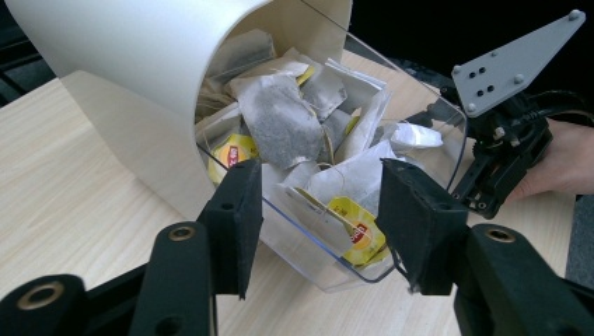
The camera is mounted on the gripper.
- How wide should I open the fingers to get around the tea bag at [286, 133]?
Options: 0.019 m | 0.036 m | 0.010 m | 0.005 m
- 0.036 m
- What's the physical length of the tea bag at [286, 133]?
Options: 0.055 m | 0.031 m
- 0.055 m
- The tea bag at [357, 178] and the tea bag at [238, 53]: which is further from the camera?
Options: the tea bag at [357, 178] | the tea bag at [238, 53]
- the tea bag at [238, 53]
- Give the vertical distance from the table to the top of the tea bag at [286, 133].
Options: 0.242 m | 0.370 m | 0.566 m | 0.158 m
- 0.158 m
